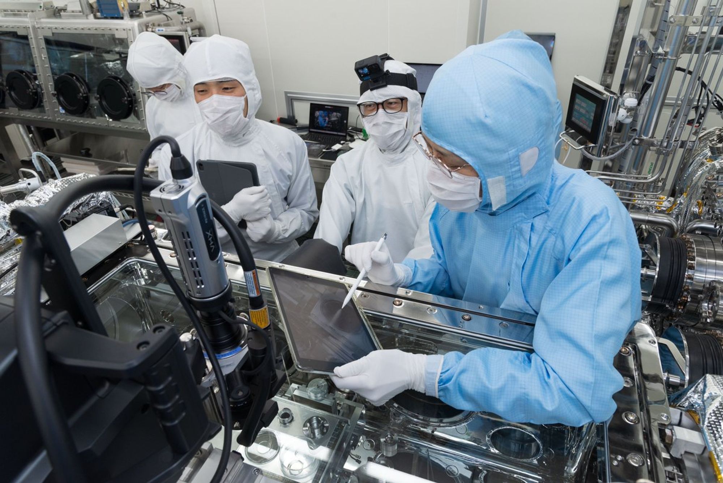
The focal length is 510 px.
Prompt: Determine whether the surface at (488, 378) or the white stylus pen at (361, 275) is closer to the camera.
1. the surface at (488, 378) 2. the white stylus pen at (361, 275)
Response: 1.

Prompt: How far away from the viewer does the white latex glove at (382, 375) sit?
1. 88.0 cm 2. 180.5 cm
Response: 1.

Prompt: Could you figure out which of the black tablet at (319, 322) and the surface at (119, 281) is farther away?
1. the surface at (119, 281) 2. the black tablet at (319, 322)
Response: 1.

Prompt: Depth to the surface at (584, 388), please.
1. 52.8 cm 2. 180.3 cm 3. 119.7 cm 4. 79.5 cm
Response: 4.

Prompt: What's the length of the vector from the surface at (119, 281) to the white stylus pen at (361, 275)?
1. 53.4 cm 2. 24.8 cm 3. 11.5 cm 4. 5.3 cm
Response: 1.

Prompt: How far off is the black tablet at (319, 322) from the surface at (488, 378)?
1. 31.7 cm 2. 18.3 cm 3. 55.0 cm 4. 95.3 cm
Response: 1.

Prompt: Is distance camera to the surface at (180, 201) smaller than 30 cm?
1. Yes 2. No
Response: 2.

